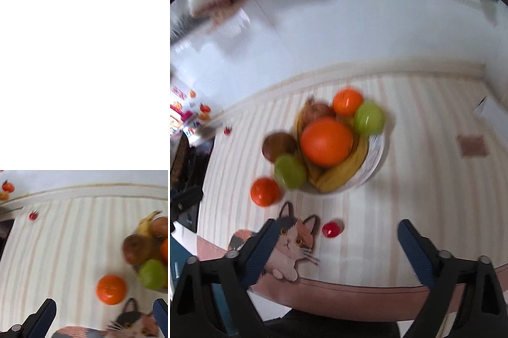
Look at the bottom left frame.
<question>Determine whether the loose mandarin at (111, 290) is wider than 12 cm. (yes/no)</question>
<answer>No</answer>
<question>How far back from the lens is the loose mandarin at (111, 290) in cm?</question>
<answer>25.8</answer>
